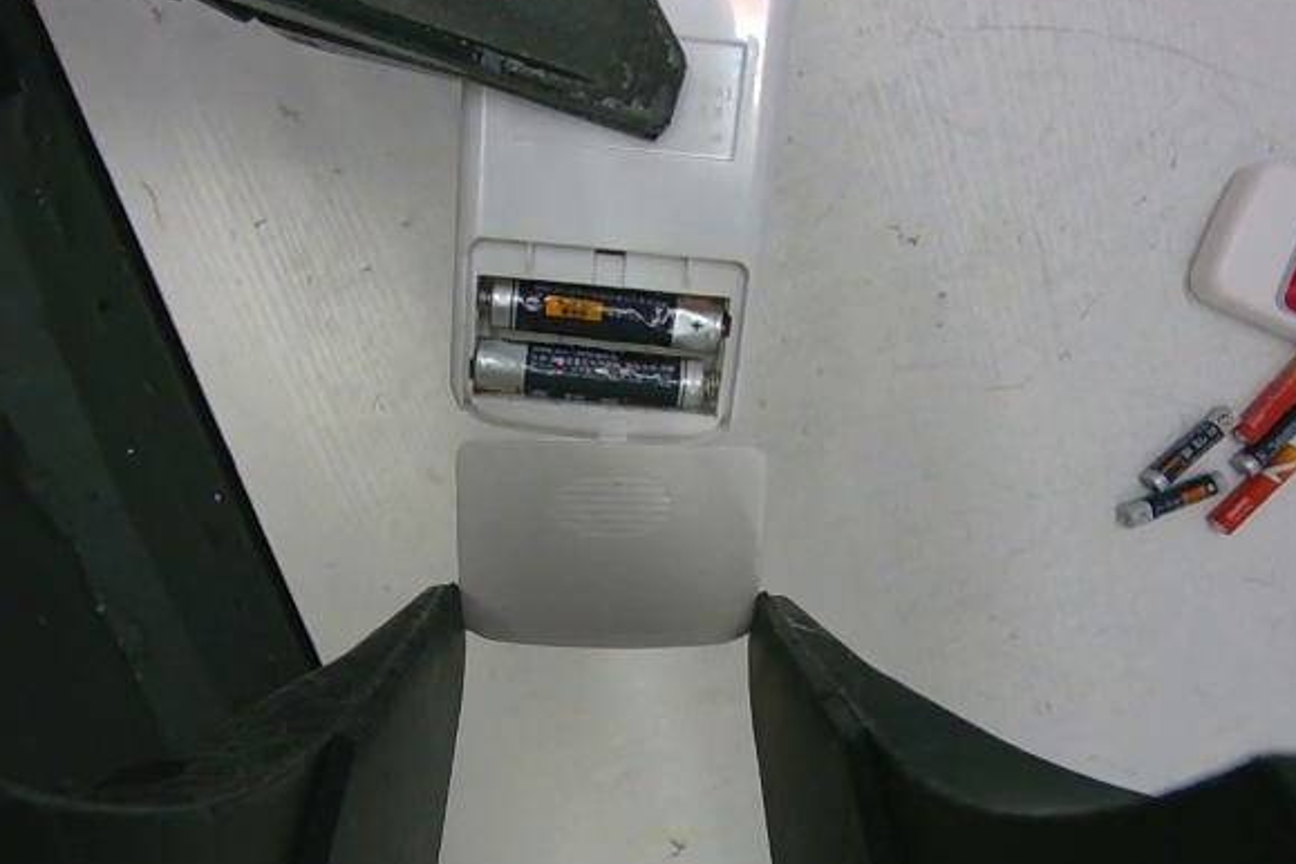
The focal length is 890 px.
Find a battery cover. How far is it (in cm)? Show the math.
Pixel: (605, 547)
Edges: (459, 543), (757, 543)
Span in the image = 757 − 459 = 298 px
Physical span ≈ 4.7 cm
Distance from the camera = focal length × physical span ÷ span in the image = 890 × 4.7 ÷ 298 = 14.0 cm
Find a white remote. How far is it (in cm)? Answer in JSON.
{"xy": [1270, 251], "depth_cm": 32.6}
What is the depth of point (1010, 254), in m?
0.334
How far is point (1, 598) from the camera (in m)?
0.328
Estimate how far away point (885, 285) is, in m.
0.333
